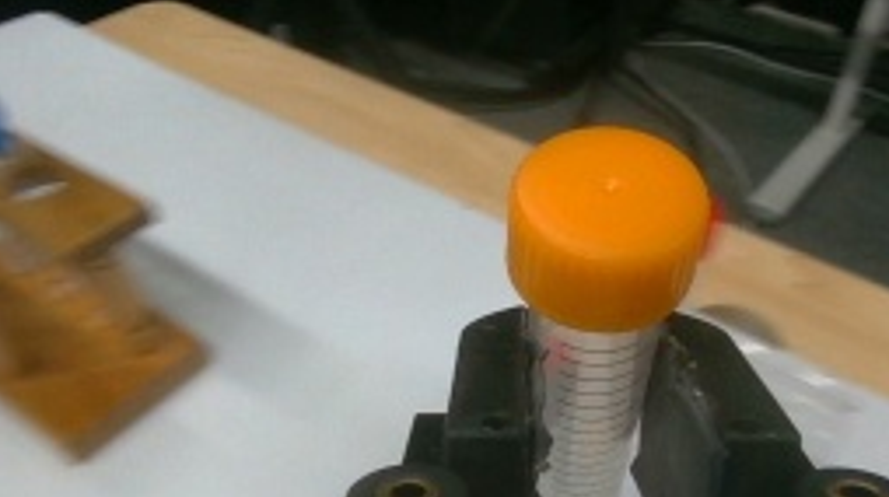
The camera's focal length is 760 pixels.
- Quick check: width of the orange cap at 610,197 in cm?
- 1.7 centimetres
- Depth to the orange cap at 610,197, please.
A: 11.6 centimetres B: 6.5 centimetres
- B
